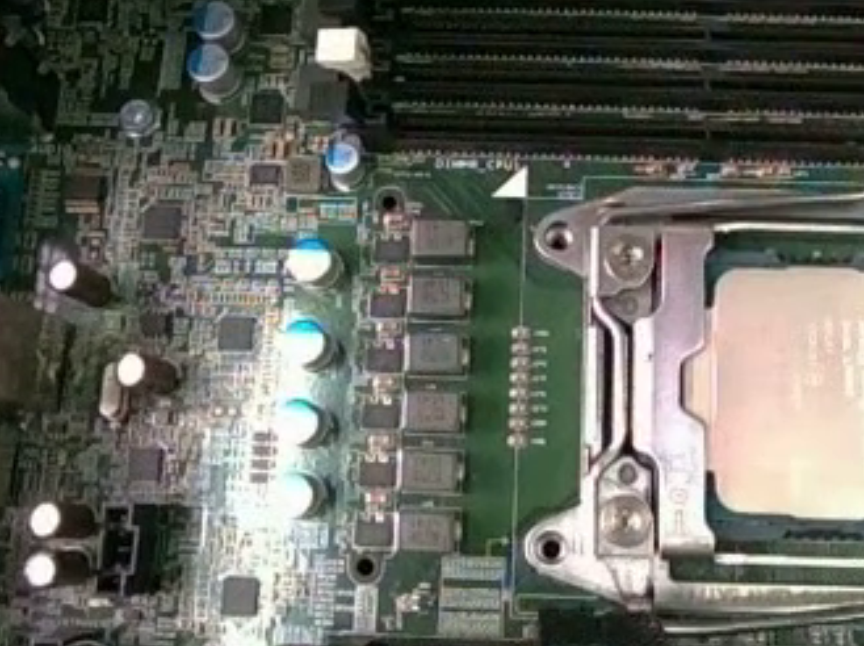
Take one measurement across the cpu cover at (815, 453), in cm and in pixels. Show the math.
Actual size ≈ 7.6 cm
Edges: (810, 194), (819, 622)
Size in the image = √((819 - 810)² + (622 - 194)²) = 428 px
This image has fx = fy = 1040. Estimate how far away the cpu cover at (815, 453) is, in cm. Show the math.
Distance from the camera = focal length · actual size / size in the image = 1040 · 7.6 / 428 = 18.5 cm
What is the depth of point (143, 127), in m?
0.20
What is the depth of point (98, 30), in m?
0.21
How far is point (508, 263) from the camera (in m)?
0.19
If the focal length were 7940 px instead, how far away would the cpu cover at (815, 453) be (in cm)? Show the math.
Distance from the camera = focal length · actual size / size in the image = 7940 · 7.6 / 428 = 141.0 cm
